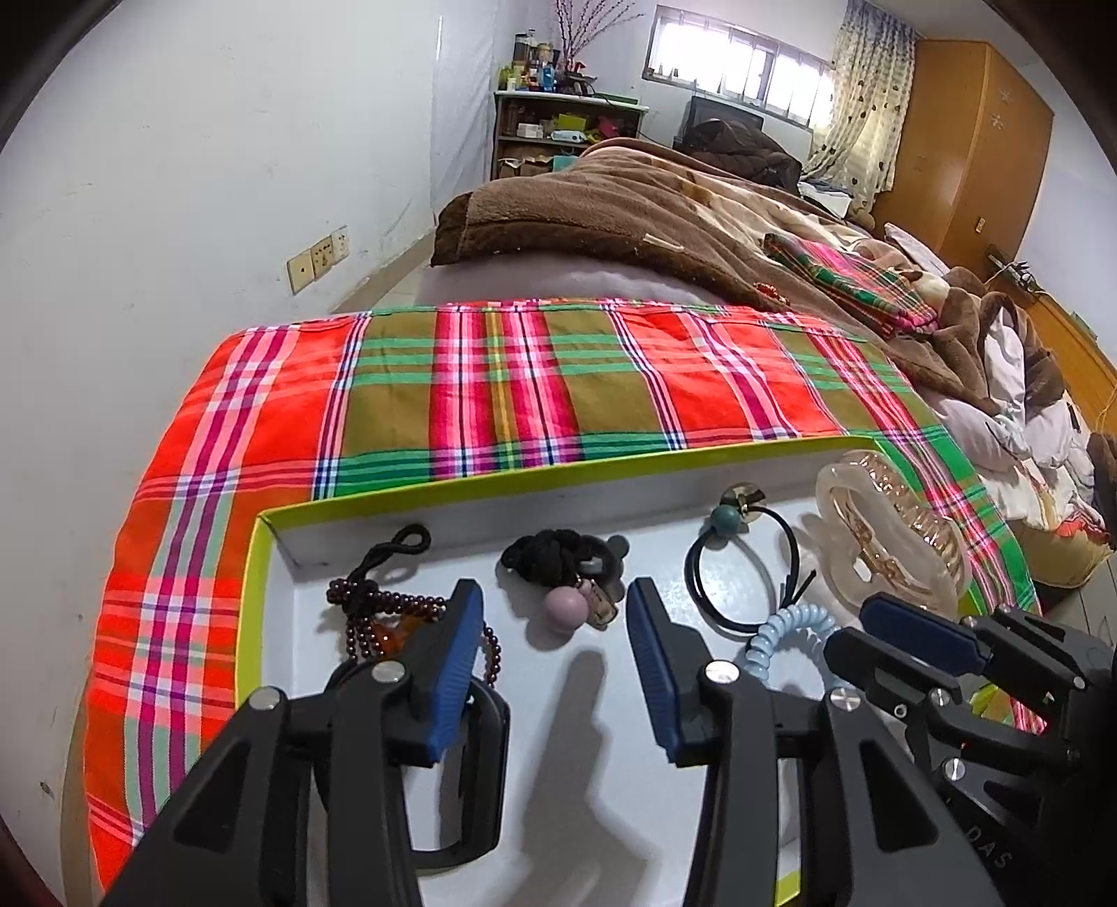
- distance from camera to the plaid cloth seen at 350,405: 19 cm.
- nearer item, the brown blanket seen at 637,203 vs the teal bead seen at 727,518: The teal bead.
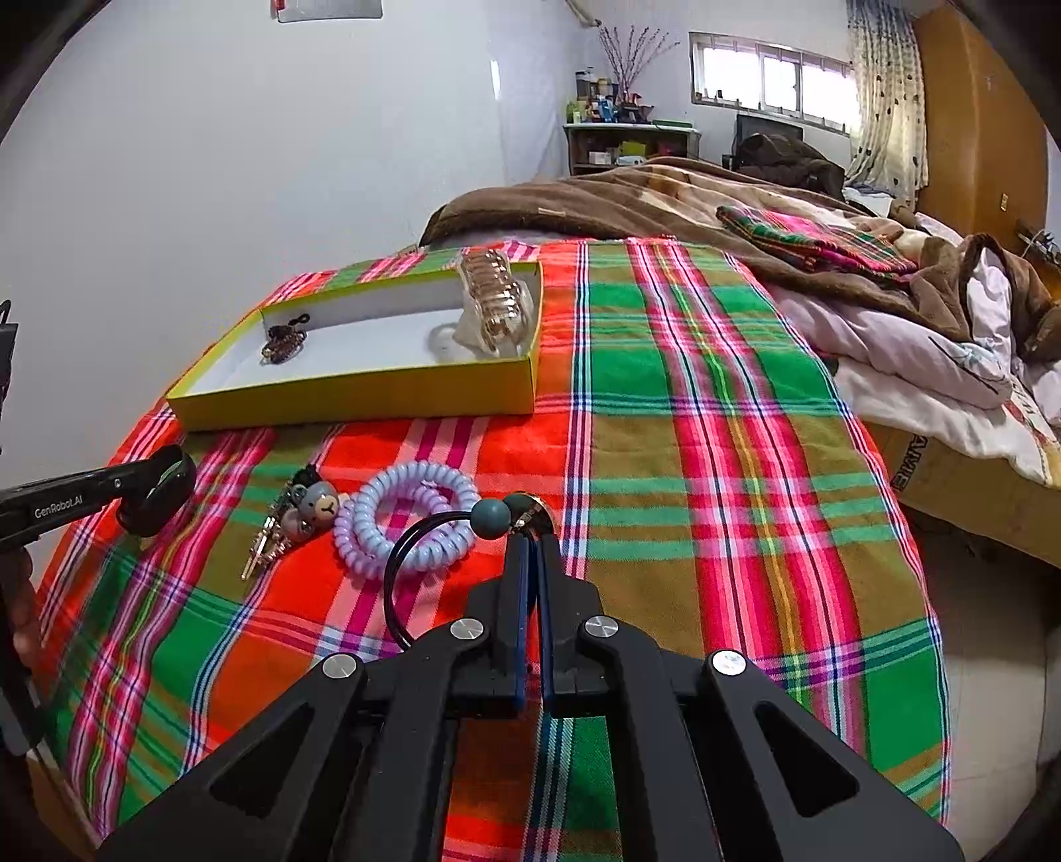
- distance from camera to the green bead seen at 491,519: 12 cm.
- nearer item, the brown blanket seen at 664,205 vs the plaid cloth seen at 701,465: The plaid cloth.
